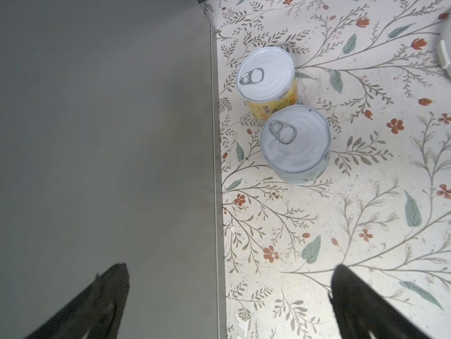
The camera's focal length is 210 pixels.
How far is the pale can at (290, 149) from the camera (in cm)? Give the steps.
Real size ≈ 7.5 cm
Edges: (271, 167), (325, 118)
Size in pixels = √((325 − 271)² + (167 − 118)²) = 73 px
Distance from the camera = focal length × real size ÷ size in pixels = 210 × 7.5 ÷ 73 = 21.6 cm
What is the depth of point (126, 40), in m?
0.182
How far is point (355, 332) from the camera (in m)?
0.080
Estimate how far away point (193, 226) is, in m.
0.239
